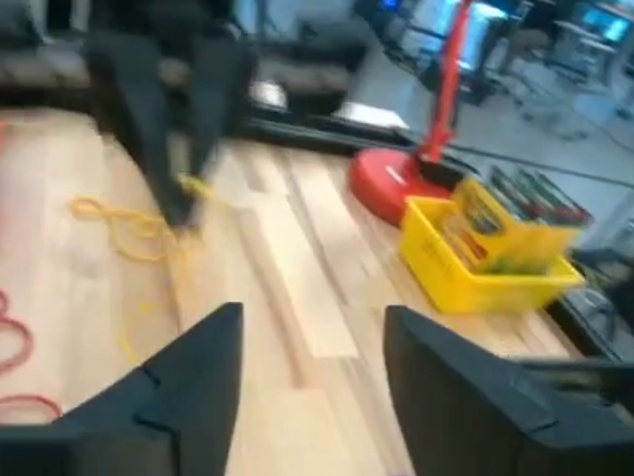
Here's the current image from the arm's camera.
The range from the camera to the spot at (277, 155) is 60.2 cm.
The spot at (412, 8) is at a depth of 403.5 cm.
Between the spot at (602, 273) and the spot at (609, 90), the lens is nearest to the spot at (602, 273).
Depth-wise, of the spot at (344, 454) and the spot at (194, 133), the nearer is the spot at (194, 133).
